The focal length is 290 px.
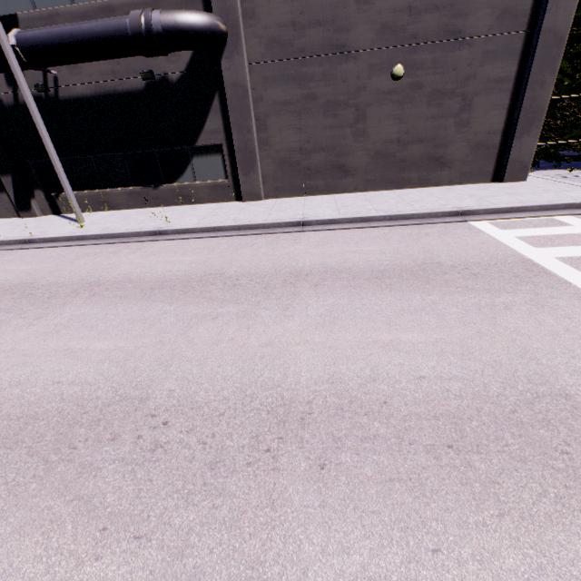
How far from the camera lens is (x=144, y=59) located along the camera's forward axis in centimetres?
1100

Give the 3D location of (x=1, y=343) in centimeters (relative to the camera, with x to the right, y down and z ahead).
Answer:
(-514, 94, 516)

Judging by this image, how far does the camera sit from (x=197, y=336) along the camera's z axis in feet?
15.9

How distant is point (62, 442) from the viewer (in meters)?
3.29

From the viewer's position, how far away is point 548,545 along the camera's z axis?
7.12 feet

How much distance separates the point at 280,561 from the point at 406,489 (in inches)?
47.3

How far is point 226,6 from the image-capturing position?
32.7 ft

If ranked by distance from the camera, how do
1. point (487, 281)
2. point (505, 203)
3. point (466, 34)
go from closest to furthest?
point (487, 281) → point (505, 203) → point (466, 34)

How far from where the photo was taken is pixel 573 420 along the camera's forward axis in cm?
301

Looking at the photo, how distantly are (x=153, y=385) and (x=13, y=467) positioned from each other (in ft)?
4.94

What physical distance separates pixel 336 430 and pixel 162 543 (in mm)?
1810

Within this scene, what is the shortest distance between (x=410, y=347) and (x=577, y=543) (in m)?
2.33

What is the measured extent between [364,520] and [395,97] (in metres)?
13.1

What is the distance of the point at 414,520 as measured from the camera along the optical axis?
2371 millimetres

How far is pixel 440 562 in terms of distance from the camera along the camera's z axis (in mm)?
2137

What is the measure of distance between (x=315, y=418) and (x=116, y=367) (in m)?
3.08

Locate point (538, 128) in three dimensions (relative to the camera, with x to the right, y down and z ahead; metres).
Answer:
(9.46, -6.18, 11.07)

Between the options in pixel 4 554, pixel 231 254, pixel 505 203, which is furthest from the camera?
pixel 505 203

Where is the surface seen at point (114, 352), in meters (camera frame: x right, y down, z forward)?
(-2.82, 1.00, 4.66)

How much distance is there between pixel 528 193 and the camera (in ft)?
33.4

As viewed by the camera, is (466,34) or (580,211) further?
(466,34)

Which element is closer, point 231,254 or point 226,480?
point 226,480
